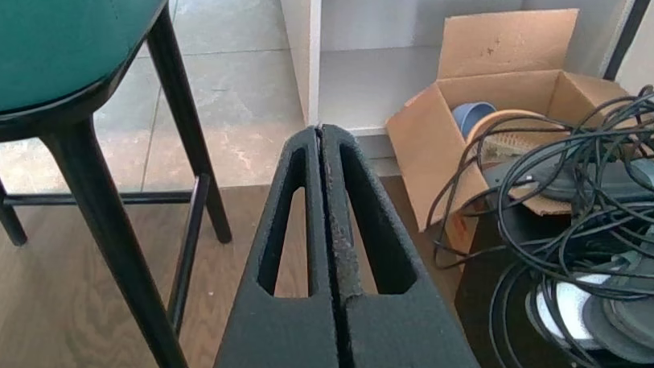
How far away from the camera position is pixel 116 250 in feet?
1.527

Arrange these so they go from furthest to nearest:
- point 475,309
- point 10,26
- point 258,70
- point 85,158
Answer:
point 258,70 → point 475,309 → point 85,158 → point 10,26

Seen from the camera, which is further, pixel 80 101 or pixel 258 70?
pixel 258 70

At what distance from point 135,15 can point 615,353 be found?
1.690ft

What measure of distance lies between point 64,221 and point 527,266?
0.826m

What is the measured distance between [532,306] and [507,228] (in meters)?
0.101

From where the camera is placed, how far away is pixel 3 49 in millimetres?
294

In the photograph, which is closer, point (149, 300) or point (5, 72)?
point (5, 72)

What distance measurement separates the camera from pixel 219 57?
1.440 m

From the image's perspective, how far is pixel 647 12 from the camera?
89.6 cm

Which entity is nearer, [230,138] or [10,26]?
[10,26]

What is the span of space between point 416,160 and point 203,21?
41.19 inches

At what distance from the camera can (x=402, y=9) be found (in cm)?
118.6

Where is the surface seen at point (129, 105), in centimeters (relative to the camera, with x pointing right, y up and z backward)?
(-50.7, 19.9, -126.6)

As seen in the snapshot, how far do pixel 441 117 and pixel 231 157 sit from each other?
1.553 ft

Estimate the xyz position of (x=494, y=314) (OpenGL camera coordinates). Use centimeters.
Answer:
(18.7, -14.7, -61.0)

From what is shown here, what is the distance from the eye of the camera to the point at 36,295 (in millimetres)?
846

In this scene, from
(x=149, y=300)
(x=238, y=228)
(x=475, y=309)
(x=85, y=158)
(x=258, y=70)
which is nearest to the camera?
(x=85, y=158)

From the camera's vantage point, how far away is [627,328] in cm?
50.0

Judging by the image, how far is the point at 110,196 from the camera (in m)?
0.443

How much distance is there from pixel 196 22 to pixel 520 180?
4.153 feet

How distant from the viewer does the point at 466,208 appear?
745 mm

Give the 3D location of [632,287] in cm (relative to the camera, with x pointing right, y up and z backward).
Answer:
(28.3, -9.6, -51.0)
